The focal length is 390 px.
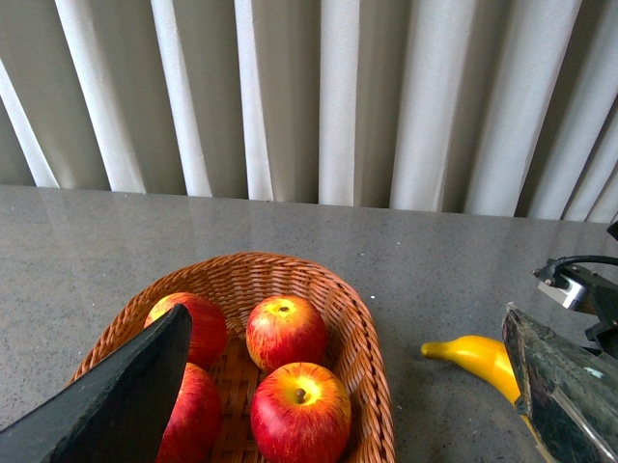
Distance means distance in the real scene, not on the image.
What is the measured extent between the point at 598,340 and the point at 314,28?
523 mm

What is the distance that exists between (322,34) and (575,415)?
1.853ft

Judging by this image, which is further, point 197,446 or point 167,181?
point 167,181

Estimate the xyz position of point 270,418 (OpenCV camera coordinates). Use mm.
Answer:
(-24, 118, 249)

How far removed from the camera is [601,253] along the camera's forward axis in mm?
562

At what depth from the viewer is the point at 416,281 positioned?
506mm

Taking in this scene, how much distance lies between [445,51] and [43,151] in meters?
0.69

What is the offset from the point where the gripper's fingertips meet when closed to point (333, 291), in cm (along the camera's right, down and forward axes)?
(1.6, 3.3, 28.0)

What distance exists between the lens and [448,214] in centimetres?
66.0

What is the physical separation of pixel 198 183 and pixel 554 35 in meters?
0.57

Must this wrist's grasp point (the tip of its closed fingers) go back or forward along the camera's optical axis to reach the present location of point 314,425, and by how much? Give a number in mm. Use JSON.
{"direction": "forward", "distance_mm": 143}

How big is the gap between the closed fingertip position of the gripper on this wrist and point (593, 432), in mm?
56

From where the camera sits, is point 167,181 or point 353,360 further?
point 167,181

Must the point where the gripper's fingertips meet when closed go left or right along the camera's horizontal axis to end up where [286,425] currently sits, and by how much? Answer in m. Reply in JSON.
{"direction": "left", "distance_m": 0.023}

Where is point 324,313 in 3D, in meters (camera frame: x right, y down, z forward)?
(0.017, 0.077, 0.389)

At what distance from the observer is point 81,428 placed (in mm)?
60

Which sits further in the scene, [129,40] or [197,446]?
[129,40]

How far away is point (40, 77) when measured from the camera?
628 millimetres

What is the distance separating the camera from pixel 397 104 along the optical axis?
0.61 m

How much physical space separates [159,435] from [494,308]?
45.8 cm

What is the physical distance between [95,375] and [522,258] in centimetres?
59.4

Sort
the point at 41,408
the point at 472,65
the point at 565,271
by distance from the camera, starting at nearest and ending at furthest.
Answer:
the point at 41,408, the point at 565,271, the point at 472,65

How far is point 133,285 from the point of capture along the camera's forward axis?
1.627 feet

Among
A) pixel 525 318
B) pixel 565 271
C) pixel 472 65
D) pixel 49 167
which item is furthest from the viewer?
pixel 49 167

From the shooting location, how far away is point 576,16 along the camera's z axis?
0.52m

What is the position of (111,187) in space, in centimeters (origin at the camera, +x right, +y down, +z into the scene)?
(-37.7, -9.5, 73.3)

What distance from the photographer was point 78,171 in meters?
0.74
